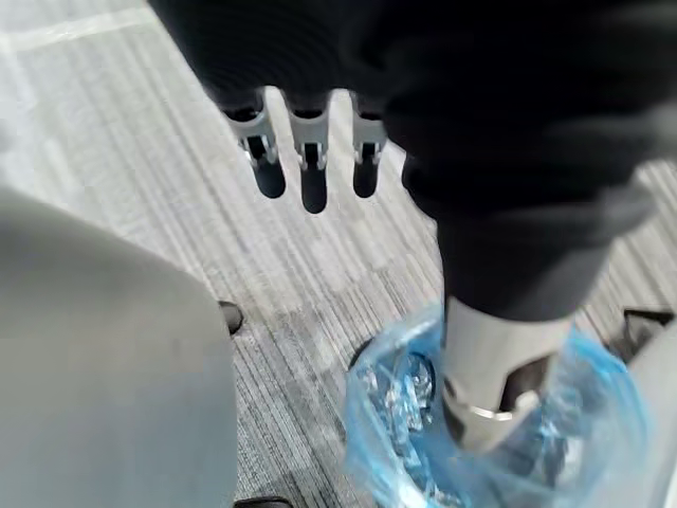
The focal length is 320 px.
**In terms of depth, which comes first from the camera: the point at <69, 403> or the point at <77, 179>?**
point at <69, 403>

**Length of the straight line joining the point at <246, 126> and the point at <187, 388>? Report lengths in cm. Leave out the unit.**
13.0

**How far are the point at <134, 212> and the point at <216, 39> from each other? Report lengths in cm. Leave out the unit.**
59.1

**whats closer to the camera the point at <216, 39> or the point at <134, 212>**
point at <216, 39>

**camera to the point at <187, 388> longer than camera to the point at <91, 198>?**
no

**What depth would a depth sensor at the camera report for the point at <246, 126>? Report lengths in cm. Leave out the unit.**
12.5

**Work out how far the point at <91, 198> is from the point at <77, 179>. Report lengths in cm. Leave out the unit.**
4.1

